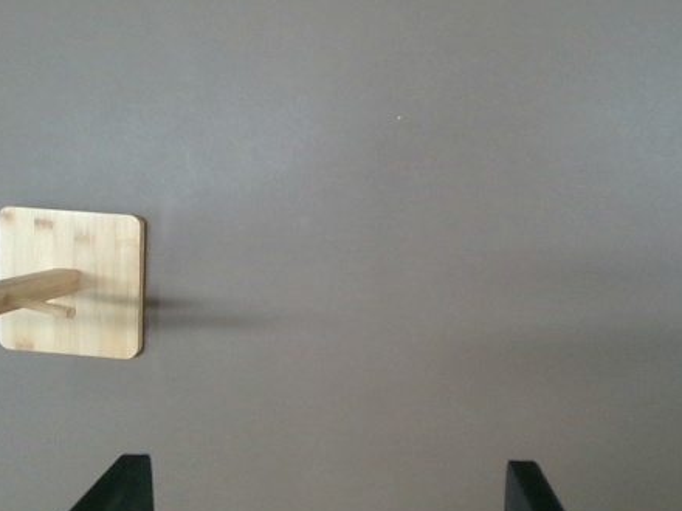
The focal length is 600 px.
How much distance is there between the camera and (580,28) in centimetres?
61.2

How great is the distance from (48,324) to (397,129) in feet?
1.448

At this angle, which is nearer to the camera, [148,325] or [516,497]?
[516,497]

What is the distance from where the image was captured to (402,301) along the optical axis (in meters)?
0.653

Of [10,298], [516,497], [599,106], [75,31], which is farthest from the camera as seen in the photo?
[75,31]

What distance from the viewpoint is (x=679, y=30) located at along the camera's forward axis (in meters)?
0.604

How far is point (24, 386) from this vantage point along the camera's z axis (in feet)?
2.292

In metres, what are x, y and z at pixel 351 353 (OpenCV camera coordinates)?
(0.012, 0.109, 0.663)

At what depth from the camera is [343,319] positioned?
2.166 feet

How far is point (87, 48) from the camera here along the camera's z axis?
65.8cm

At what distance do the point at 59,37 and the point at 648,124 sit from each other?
0.633m

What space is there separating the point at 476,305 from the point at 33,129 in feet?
1.708

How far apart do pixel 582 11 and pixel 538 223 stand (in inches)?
8.76

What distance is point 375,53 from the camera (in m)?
0.632

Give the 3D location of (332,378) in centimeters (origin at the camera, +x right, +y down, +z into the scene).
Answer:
(-0.9, 13.7, 66.7)

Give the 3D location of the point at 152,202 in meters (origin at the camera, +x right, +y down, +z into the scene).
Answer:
(-0.205, -0.058, 0.666)

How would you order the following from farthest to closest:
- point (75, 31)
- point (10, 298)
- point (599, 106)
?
point (75, 31), point (599, 106), point (10, 298)

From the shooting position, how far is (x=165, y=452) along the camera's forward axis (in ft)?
2.267

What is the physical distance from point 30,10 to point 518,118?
534 mm

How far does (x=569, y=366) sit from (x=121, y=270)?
501 mm

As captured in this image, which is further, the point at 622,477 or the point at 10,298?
the point at 622,477

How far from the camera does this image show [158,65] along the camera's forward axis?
2.142ft

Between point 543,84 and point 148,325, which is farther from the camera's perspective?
point 148,325
